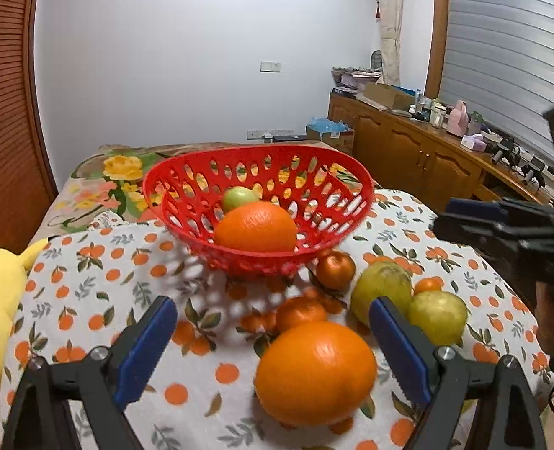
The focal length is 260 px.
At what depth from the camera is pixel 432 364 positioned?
6.3cm

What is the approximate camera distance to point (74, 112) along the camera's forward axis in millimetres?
1449

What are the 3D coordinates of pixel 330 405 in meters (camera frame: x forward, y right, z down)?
(0.123, 0.032, 0.107)

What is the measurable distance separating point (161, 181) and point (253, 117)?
202.9cm

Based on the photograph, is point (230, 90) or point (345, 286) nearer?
point (345, 286)

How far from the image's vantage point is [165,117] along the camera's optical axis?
1.824 m

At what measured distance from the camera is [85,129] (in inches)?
62.25

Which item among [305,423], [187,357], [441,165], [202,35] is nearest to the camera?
[305,423]

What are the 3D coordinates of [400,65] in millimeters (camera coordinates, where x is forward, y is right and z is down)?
(1712, 1067, -1372)

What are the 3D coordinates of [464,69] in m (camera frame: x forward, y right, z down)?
(1.220, 1.356, -1.129)

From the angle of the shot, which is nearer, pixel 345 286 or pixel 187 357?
pixel 187 357

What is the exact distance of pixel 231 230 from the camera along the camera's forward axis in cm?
24.1

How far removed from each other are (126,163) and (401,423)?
1.308 m

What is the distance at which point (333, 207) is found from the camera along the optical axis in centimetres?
31.6

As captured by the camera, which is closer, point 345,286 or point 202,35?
point 345,286

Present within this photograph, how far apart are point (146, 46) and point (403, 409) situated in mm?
2243

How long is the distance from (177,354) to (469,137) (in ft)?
5.234

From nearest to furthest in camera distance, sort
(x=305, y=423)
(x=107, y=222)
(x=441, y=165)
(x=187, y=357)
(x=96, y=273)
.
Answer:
(x=305, y=423) < (x=187, y=357) < (x=96, y=273) < (x=107, y=222) < (x=441, y=165)

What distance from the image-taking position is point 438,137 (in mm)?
1205

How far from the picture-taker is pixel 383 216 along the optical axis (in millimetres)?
407

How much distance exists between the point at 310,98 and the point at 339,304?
2257 millimetres

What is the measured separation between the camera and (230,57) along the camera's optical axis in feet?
5.587

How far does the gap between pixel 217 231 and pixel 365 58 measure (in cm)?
255.1
